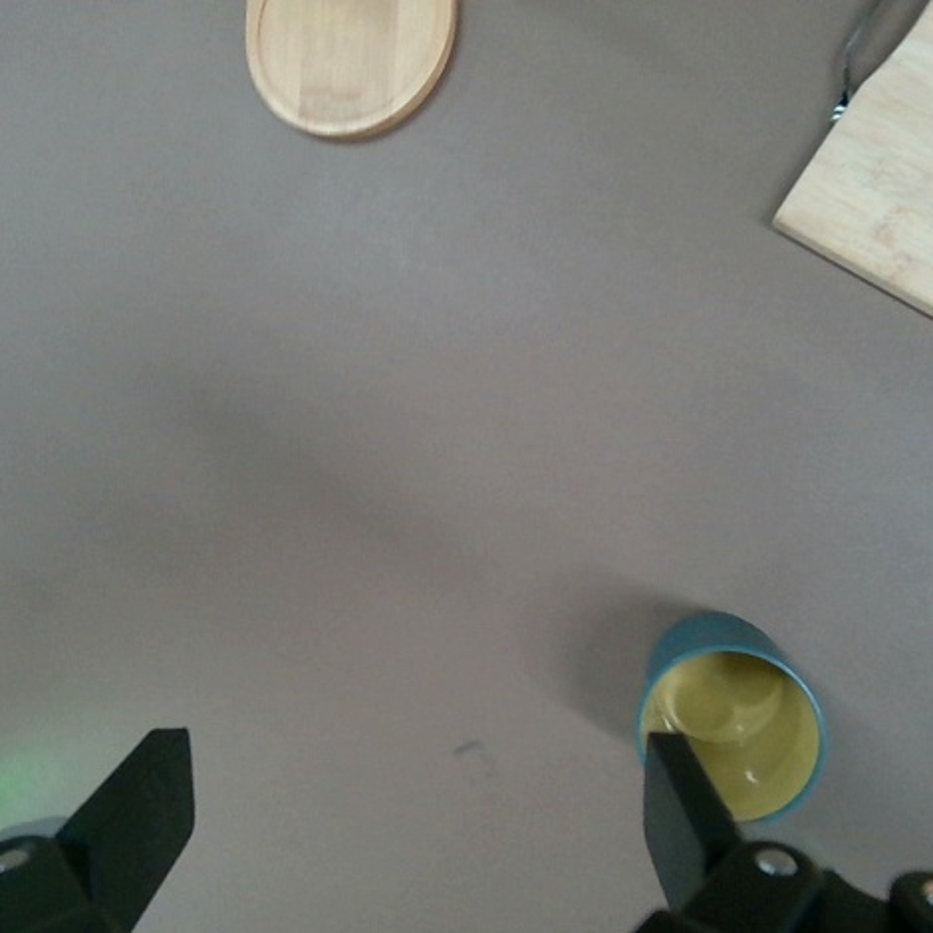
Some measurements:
Query: Where is the cup seen at (723,685) left-right relative to the gripper fingers, and how far?
Result: Right by 15.3 centimeters
Query: how far in front of the tool tip is the cup seen at (723,685), along the approach
Result: 25.8 centimeters
